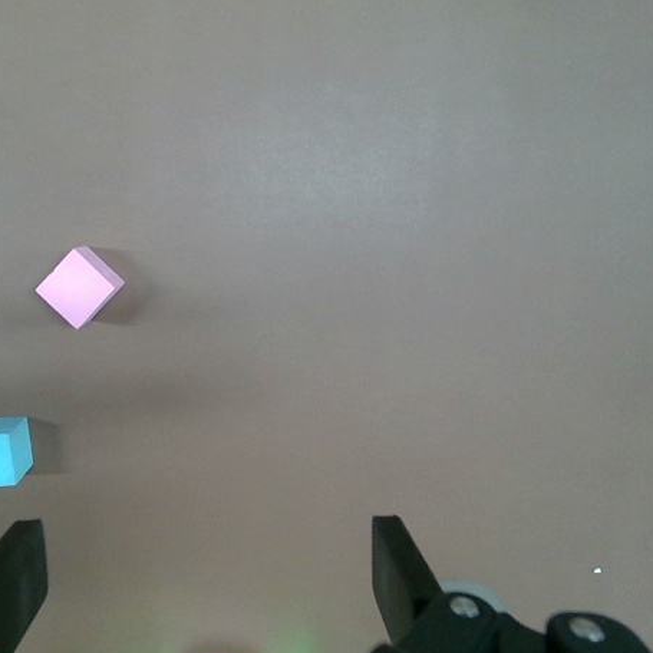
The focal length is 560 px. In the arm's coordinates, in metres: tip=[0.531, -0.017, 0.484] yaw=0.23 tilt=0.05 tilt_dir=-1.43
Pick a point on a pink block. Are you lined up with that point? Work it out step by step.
Pink block: pixel (82, 283)
Spot straight below the gripper: (235, 305)
Error right in the picture ≈ -0.156 m
Error up in the picture ≈ 0.034 m
Picture right, in the arm's axes = (cos(yaw), sin(yaw)) = (cos(0.23), sin(0.23)) = (0.974, 0.228)
Picture up, in the arm's axes = (-sin(yaw), cos(yaw)) = (-0.228, 0.974)
Move = error right × picture right + error up × picture up = -0.156 × (0.974, 0.228) + 0.034 × (-0.228, 0.974) = (-0.160, -0.002) m
Goal = tip + move = (0.531, -0.017) + (-0.160, -0.002) = (0.371, -0.019) m
Length of the move = √((-0.160)² + (-0.002)²) = 0.160 m
Lined up (within 0.02 m)? 0.160 ≥ 0.02, so no
